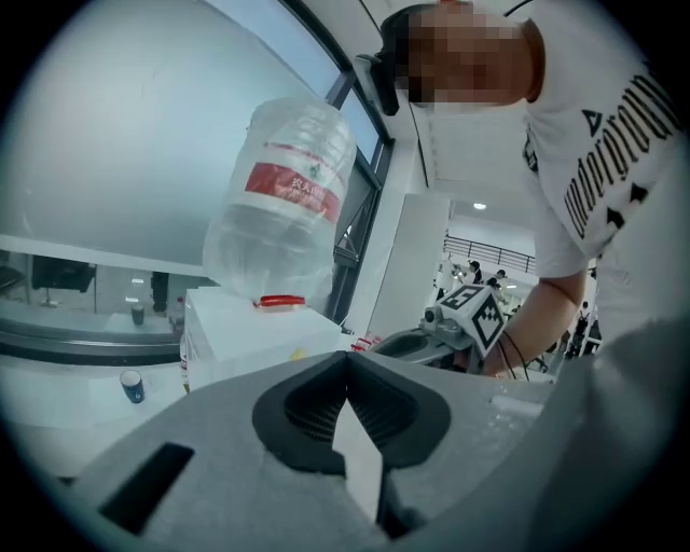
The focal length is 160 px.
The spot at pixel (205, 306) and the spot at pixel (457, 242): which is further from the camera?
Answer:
the spot at pixel (457, 242)
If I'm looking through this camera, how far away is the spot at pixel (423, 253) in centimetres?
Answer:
131.6 cm
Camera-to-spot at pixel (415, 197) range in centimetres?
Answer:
141.1 cm
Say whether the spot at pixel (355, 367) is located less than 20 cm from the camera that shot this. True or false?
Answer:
true
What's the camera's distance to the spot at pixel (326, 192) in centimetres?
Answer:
29.0 cm
